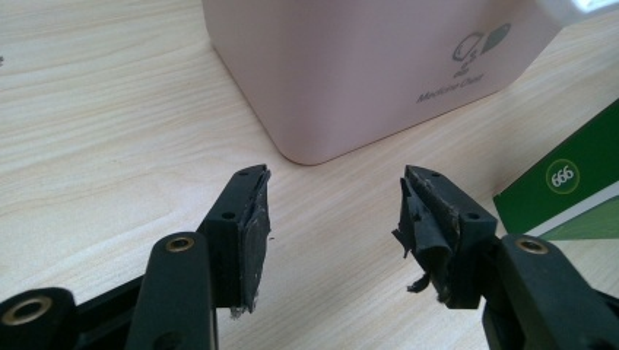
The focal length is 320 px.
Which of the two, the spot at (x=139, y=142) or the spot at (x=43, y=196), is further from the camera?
The spot at (x=139, y=142)
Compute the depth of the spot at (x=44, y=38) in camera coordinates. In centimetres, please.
~22.1 centimeters
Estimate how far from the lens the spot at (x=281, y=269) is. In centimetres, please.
~15.4 centimeters
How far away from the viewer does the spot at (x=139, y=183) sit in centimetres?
~16.9 centimeters
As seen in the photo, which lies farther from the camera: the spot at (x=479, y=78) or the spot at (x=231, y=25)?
The spot at (x=479, y=78)
